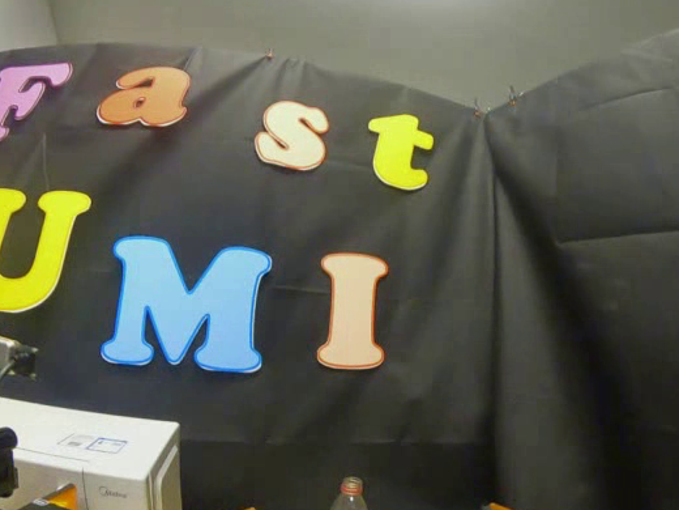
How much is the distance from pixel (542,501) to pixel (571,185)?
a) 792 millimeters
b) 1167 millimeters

a

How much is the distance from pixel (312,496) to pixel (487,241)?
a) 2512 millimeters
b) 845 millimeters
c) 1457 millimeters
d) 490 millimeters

b

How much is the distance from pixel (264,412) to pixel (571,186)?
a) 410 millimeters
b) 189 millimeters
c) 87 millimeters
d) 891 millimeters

d

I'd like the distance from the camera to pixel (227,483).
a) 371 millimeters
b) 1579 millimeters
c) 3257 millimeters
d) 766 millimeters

d

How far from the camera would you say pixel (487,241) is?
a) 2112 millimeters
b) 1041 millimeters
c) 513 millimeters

b

